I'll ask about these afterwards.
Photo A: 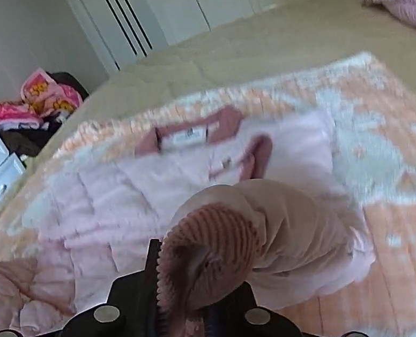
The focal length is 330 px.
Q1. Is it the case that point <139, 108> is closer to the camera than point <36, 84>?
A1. yes

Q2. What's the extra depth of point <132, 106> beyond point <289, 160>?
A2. Depth difference is 690 millimeters.

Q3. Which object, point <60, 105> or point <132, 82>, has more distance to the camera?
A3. My answer is point <60, 105>.

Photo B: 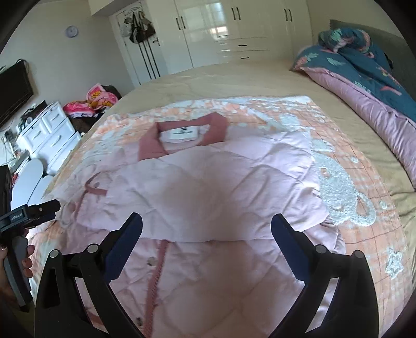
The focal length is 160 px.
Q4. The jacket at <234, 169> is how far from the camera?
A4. It's about 238 millimeters away.

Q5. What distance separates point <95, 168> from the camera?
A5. I'd estimate 385 millimeters.

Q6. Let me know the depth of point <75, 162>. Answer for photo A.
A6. That's 900 millimeters.

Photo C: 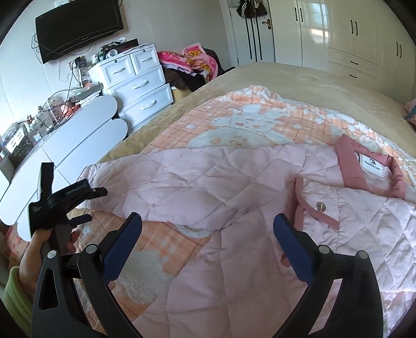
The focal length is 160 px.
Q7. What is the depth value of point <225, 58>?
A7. 2574 millimeters from the camera.

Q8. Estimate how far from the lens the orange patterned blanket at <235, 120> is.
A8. Depth: 463 millimeters.

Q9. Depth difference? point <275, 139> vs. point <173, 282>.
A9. Point <275, 139> sits 211 millimeters further back.

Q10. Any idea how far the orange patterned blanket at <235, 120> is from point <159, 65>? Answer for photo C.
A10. About 1170 millimeters apart.

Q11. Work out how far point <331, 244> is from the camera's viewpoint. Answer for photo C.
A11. Somewhere near 143 millimeters.

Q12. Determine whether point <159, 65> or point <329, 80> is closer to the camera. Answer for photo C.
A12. Point <329, 80> is nearer.

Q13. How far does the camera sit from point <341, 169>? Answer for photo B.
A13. Somewhere near 249 millimeters.

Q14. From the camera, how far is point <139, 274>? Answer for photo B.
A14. Estimated at 180 millimeters.

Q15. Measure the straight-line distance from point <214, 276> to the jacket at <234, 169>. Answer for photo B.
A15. 154 millimeters or so.

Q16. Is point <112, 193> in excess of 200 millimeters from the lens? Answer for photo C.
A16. yes

